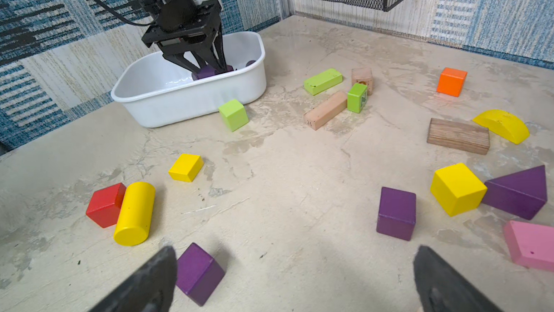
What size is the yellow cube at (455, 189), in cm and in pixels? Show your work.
Real size: about 3.9 cm
Opposite edges: (441, 204), (472, 173)
Size in pixels = sqrt((472 - 441)^2 + (204 - 173)^2) = 44 px
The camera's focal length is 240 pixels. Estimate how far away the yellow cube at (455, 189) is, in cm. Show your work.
Depth = focal length * real size / size in pixels = 240 * 3.9 / 44 = 21.3 cm
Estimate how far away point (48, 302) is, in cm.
22.5
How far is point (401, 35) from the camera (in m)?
0.544
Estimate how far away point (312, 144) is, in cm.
32.3
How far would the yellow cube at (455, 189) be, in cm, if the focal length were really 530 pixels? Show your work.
Depth = focal length * real size / size in pixels = 530 * 3.9 / 44 = 47.0 cm
